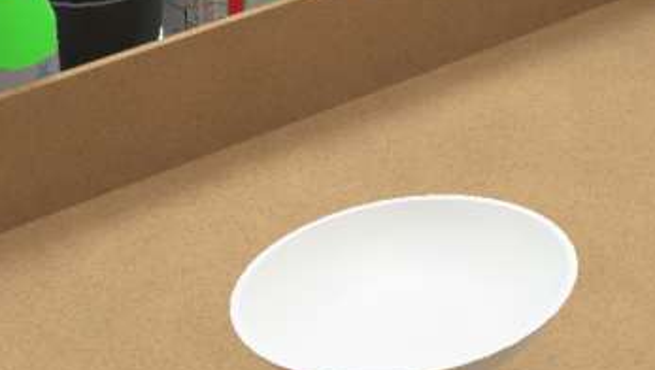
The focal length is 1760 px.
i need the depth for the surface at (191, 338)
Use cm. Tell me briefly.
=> 77.5 cm.
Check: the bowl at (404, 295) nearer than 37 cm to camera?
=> no
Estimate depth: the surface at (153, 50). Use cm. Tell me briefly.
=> Depth: 84.6 cm.
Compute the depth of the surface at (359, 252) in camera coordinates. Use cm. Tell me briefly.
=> Estimated at 73.7 cm.
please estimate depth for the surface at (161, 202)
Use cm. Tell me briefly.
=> 86.3 cm, roughly.
